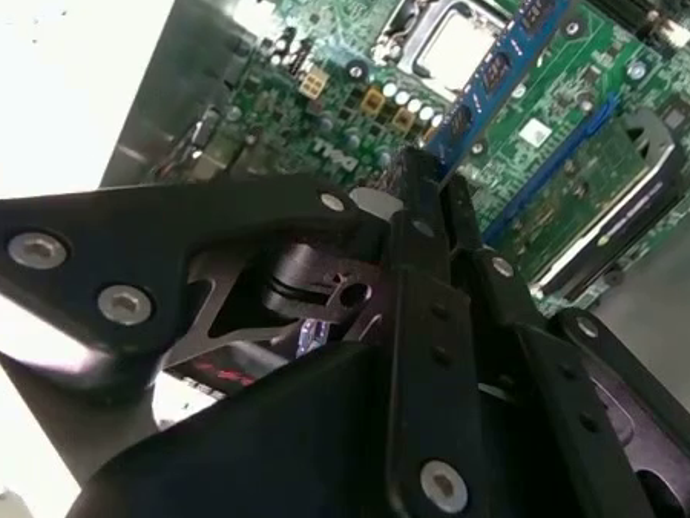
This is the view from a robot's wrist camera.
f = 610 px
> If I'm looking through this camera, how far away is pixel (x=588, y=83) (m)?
~0.288 m.
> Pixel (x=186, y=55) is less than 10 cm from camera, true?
No.
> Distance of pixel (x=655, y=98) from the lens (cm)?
~28.9 cm.
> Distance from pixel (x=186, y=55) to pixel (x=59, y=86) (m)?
~0.050 m.
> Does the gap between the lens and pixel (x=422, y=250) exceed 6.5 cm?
Yes.
